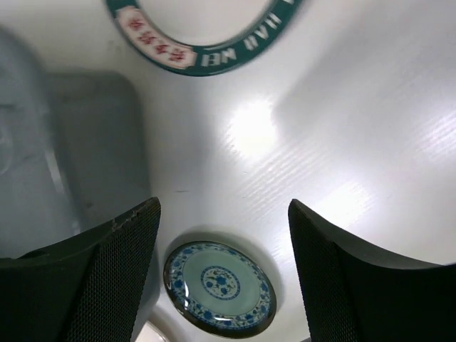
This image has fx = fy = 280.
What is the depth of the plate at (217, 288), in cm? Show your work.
Actual size ~ 14.9 cm
Edges: (170, 256), (269, 323)
Size in the image = sqrt((269 - 170)**2 + (323 - 256)**2) = 120 px
Distance from the camera = focal length * actual size / size in the image = 280 * 14.9 / 120 = 34.8 cm
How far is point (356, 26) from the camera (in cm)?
22.7
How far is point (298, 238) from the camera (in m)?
0.126
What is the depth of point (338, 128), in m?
0.258
